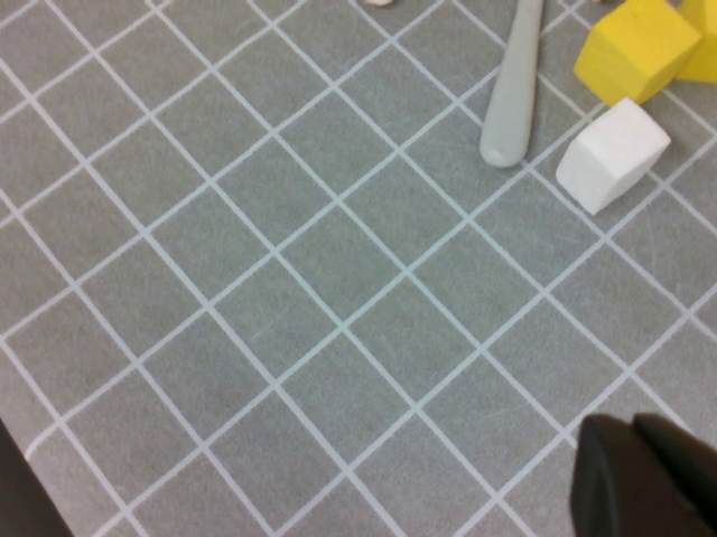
Q1. Now determine: the spot at pixel (710, 401) or the spot at pixel (333, 77), which is farther from the camera?
A1. The spot at pixel (333, 77).

Q2. Please tell me the depth of the spot at pixel (191, 251) as seen from the camera.
A2. Roughly 31.5 cm.

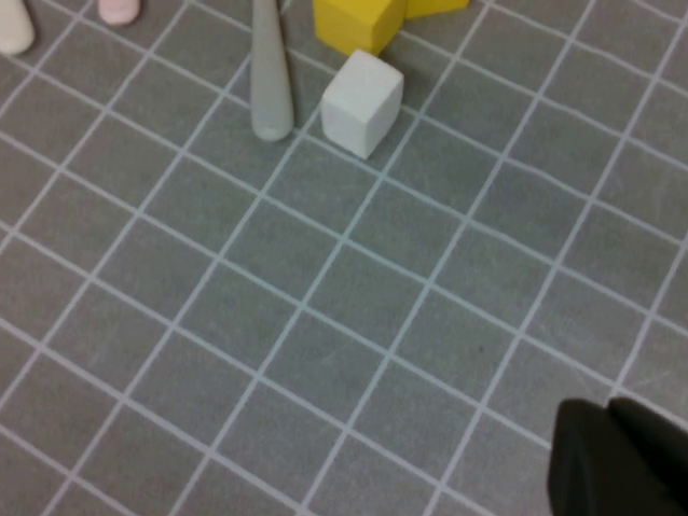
Q3. Now determine: the spot at pixel (487, 385) or the spot at pixel (686, 73), which is farther from the camera?
A3. The spot at pixel (686, 73).

Q4. Please tell me the depth of the spot at pixel (249, 499) as seen from the camera.
A4. Roughly 28.7 cm.

